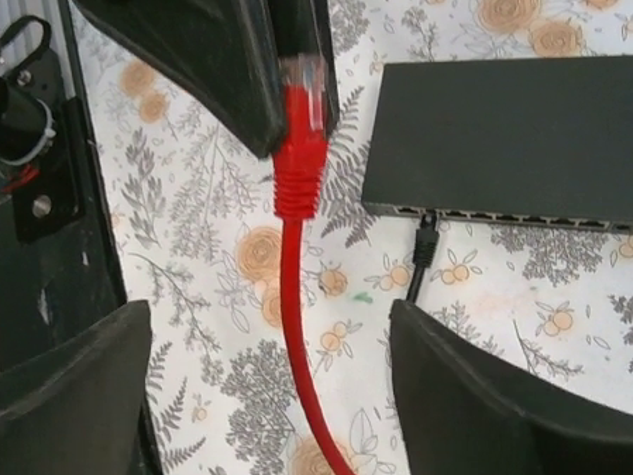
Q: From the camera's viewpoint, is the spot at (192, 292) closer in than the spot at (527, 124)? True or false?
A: false
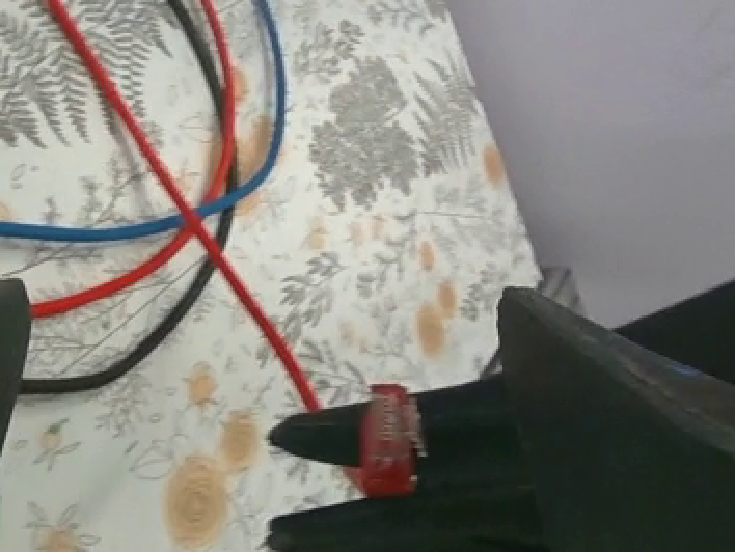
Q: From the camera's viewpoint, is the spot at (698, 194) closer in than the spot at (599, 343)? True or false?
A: false
